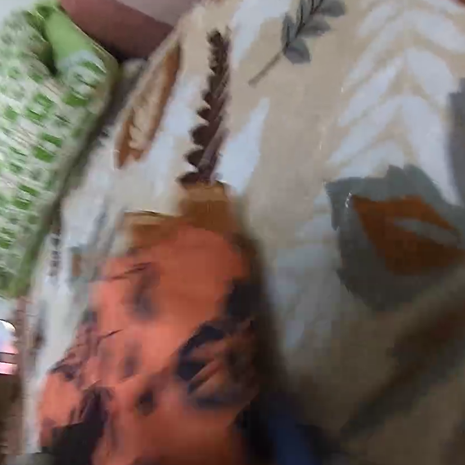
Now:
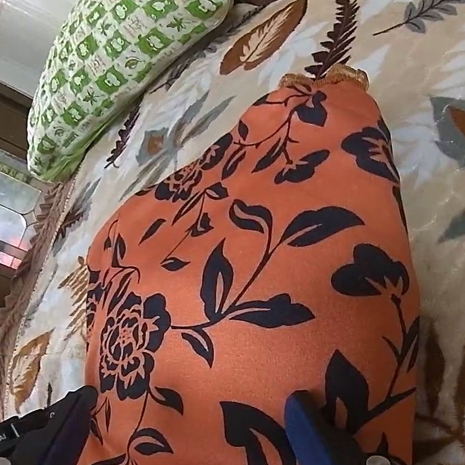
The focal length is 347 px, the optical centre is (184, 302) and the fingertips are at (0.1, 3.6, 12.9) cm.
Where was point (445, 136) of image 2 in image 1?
[350, 256]
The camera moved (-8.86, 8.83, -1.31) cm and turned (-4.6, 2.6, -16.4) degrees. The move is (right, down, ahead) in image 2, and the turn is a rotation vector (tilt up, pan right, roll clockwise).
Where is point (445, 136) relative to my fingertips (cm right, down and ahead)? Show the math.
In image 1: (350, 256)
Lens distortion: too large to triangulate
Depth ≈ 14.1 cm
Right of the camera ≈ 15.2 cm
Down from the camera ≈ -9.7 cm
Offset = (right, down, depth) - fingertips = (15.2, -9.7, 14.1) - (0.1, 3.6, 12.9) = (15.1, -13.3, 1.2) cm
Would closing now pinch that exact spot? no
